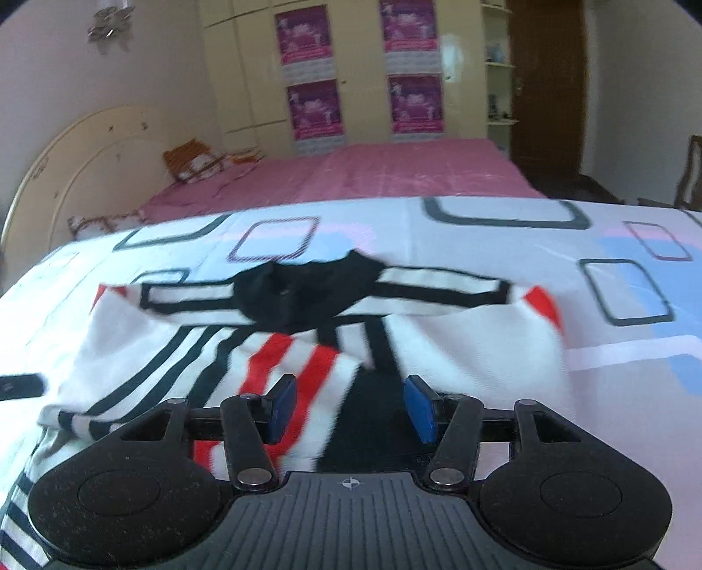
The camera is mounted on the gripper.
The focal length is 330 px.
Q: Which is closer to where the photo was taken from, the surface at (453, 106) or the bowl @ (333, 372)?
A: no bowl in this image
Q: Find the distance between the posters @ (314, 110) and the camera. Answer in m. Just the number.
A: 2.12
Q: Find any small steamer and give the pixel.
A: not found
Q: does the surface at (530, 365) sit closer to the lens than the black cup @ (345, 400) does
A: black cup not found
